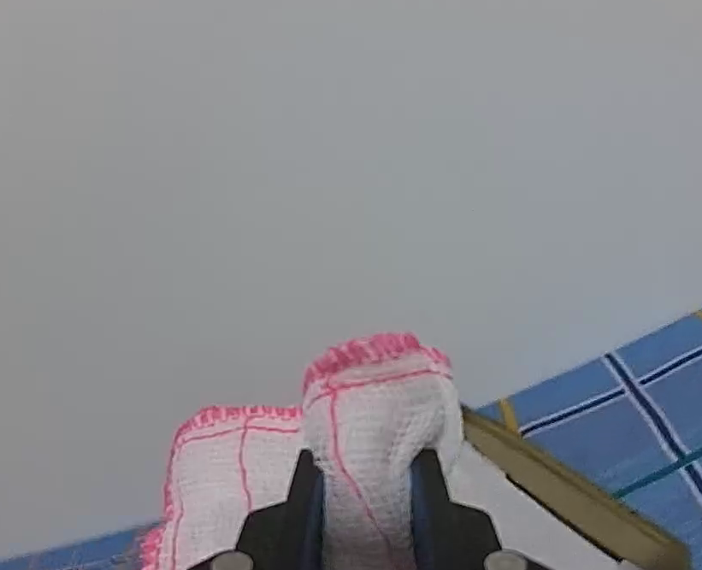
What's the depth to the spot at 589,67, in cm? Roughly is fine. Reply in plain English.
Relative to the camera, the spot at 589,67 sits at a depth of 29 cm.
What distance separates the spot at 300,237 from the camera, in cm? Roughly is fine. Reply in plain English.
The estimated depth of the spot at 300,237 from the camera is 33 cm.
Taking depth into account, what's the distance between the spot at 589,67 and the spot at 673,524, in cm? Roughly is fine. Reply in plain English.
The vector from the spot at 589,67 to the spot at 673,524 has a length of 27 cm.
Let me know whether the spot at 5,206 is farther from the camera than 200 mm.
yes
